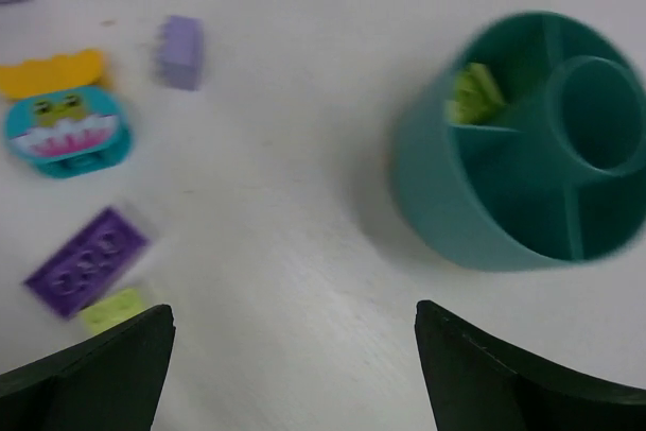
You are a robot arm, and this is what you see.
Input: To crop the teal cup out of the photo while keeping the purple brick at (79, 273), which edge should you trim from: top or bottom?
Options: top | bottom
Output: top
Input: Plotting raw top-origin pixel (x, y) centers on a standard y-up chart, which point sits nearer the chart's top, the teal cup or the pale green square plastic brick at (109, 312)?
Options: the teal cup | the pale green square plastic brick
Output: the pale green square plastic brick
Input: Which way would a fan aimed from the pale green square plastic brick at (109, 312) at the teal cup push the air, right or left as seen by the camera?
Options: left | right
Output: right
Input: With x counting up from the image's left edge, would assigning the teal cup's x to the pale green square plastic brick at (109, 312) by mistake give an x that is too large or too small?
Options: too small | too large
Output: too large
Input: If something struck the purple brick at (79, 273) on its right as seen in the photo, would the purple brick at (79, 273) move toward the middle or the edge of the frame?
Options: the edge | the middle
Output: the edge
